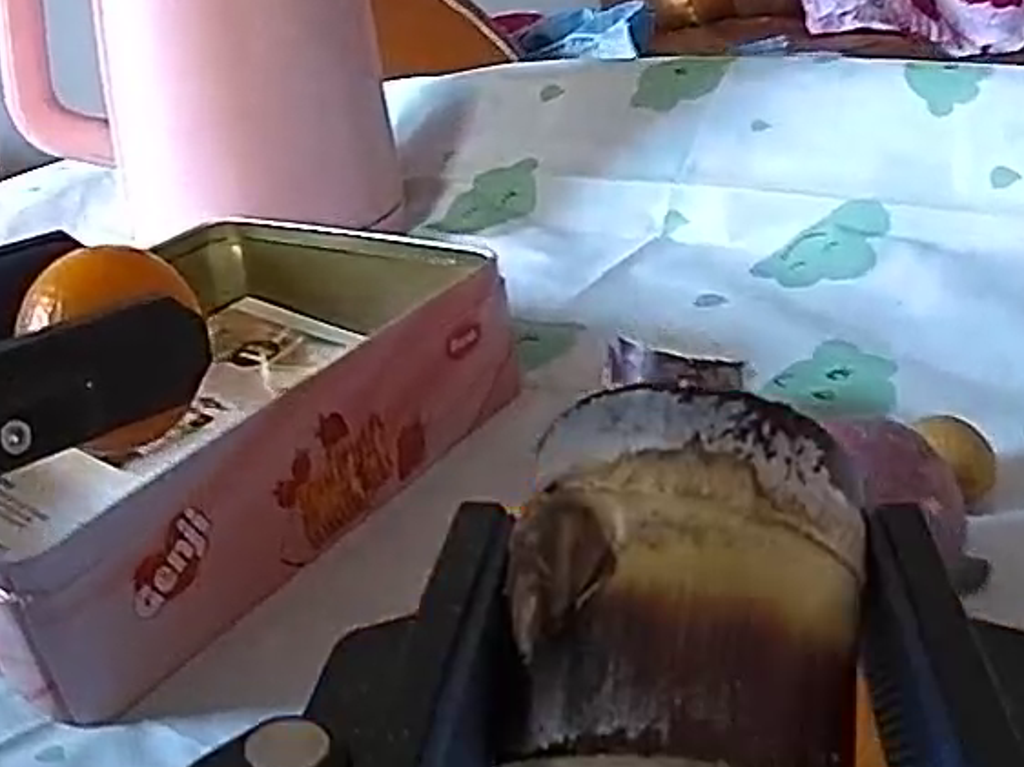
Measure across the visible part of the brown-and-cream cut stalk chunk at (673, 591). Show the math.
Physical size ≈ 3.2 cm
Endpoints: (511, 579), (860, 605)
Size in the image = √((860 − 511)² + (605 − 579)²) = 350 px
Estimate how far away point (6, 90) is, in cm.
47.2
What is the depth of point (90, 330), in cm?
15.1
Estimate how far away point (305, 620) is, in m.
0.260
